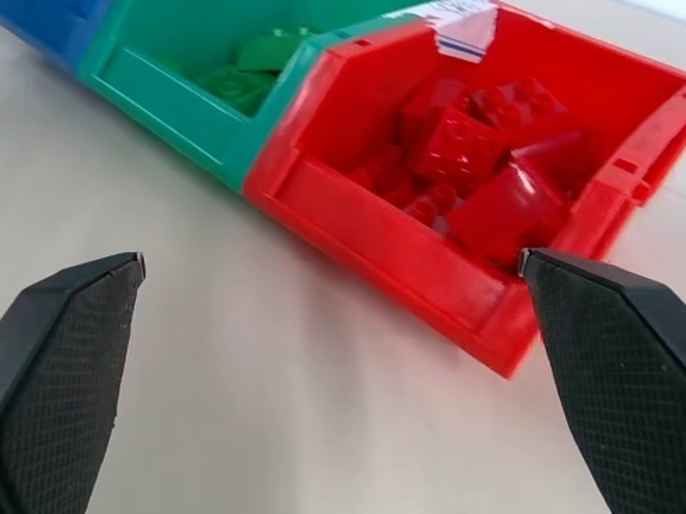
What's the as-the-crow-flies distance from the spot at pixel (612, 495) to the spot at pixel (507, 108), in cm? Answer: Looks like 21.4 cm.
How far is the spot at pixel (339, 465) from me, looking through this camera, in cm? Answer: It's about 16.9 cm away.
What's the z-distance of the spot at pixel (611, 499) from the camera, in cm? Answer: 7.8 cm from the camera.
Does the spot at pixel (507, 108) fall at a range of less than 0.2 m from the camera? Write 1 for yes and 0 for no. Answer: 0
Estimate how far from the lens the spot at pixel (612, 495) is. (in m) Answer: About 0.078 m from the camera.
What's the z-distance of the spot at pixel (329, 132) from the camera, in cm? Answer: Roughly 22.9 cm.
